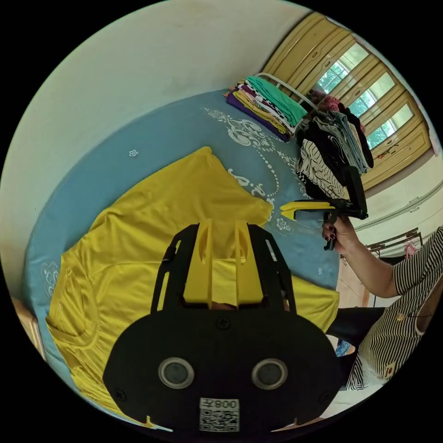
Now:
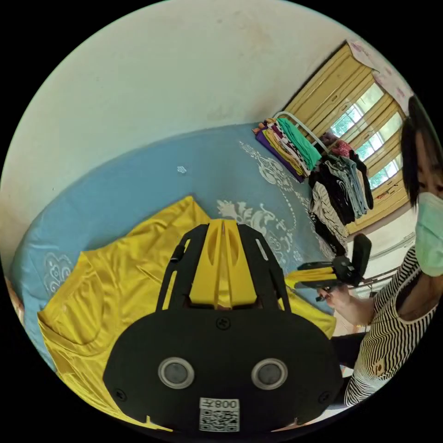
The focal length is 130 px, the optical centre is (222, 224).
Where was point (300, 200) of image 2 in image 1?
[284, 160]
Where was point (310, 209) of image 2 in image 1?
[298, 169]
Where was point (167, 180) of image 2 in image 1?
[120, 168]
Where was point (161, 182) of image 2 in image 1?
[114, 172]
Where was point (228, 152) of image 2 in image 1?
[190, 122]
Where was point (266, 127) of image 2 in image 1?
[236, 89]
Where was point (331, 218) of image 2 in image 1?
[324, 178]
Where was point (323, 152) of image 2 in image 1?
[312, 110]
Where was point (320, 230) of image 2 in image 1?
[311, 191]
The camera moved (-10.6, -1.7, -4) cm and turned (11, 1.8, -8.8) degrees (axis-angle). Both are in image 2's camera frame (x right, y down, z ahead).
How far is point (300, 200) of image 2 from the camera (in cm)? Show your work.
Same point in image 1: (284, 160)
Lens distortion: too large to triangulate
Depth by eye ≈ 60.5 cm
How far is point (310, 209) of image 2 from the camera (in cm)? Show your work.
Same point in image 1: (298, 169)
Lens distortion: too large to triangulate
Depth by eye ≈ 59.2 cm
